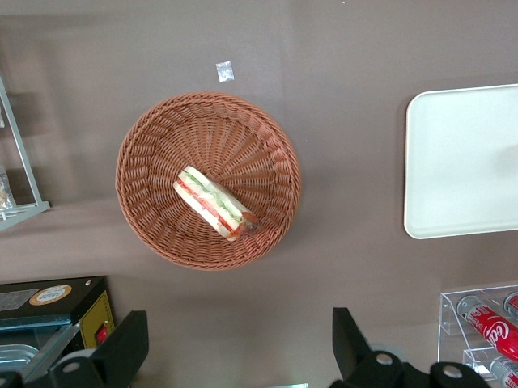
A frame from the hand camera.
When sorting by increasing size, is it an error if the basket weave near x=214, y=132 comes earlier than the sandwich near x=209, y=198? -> Yes
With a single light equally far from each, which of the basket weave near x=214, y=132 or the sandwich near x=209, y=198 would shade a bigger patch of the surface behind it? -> The basket weave
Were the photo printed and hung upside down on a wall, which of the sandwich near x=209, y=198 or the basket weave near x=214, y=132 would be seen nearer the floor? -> The basket weave
